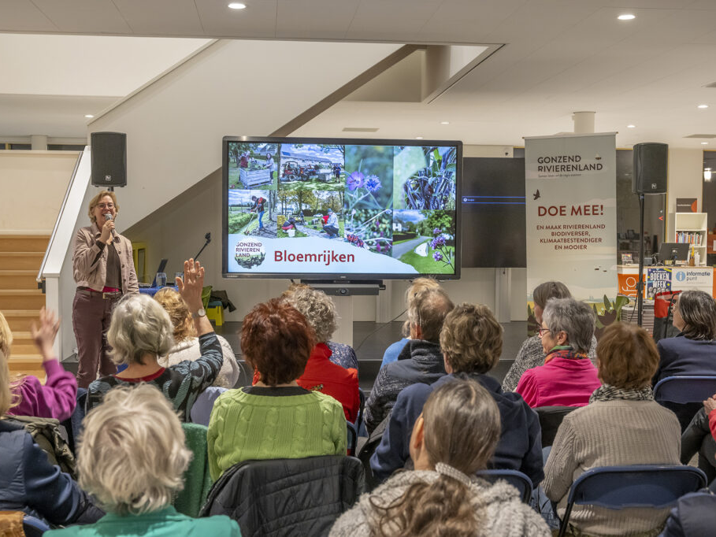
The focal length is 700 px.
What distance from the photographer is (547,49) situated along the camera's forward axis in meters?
6.16

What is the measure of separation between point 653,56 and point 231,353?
513 cm

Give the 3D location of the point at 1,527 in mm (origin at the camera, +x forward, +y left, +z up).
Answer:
(1648, 842, -614)

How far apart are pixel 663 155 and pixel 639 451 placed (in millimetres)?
5618

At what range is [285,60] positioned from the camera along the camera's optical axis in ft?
24.4

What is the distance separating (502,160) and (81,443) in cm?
753

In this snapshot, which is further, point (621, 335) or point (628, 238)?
point (628, 238)

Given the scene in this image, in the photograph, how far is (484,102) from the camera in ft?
28.5

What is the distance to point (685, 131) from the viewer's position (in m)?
11.4

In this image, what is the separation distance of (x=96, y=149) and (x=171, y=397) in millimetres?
4599

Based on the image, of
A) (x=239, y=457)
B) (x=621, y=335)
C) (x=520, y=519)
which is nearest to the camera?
(x=520, y=519)

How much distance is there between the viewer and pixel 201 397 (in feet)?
9.22

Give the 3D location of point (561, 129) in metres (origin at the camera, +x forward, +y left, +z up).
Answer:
(11.00, -3.22, 2.20)

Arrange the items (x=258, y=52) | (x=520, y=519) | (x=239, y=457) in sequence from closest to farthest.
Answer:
(x=520, y=519)
(x=239, y=457)
(x=258, y=52)

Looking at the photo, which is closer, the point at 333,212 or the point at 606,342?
the point at 606,342

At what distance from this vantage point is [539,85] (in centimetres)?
771

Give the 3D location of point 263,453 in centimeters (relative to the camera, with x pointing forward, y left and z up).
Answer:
(202, 27, -54)

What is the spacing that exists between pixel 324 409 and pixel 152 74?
10.2 m

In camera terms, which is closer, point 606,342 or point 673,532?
point 673,532

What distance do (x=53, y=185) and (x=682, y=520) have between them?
1079cm

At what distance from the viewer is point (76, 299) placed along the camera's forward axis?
4883 mm

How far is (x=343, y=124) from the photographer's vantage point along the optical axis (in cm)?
1097

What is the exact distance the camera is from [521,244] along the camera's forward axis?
340 inches
